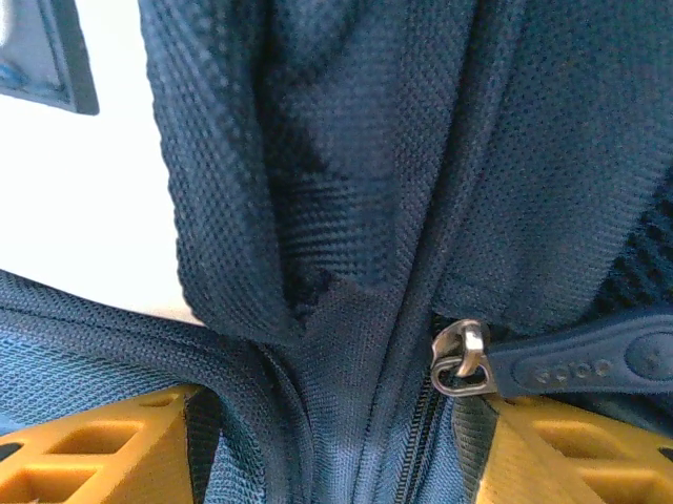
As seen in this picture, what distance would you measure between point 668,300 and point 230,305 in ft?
0.22

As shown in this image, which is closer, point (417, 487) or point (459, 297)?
point (459, 297)

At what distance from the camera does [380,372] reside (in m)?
0.08

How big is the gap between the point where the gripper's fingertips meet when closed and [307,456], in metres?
0.01

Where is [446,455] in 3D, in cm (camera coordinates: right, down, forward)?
(2.5, 4.6, 9.2)

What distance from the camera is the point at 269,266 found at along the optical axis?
0.199ft

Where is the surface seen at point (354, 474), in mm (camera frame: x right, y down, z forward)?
(5, 51, 94)

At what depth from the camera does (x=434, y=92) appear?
0.05 m

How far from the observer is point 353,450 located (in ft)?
0.30

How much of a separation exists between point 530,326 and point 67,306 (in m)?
0.09

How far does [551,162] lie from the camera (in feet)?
0.20

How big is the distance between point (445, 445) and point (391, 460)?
0.01m

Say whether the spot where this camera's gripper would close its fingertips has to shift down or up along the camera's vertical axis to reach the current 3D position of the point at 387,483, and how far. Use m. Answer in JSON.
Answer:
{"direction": "down", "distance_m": 0.021}

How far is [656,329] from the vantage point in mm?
61

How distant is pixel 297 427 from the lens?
0.297ft

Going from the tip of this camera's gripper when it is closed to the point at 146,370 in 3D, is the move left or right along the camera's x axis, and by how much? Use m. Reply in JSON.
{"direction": "left", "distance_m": 0.039}

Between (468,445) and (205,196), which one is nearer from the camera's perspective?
(205,196)

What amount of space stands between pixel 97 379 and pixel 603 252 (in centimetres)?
9.6

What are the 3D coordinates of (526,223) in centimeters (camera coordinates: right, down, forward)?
(3.0, -0.4, 6.5)

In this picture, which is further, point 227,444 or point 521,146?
point 227,444

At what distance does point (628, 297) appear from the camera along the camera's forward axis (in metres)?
0.07

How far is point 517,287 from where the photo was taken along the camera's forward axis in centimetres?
6.9

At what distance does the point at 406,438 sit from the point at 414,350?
0.082ft

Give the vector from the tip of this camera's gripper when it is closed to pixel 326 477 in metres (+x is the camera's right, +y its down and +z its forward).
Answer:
(-0.002, 0.020, 0.003)
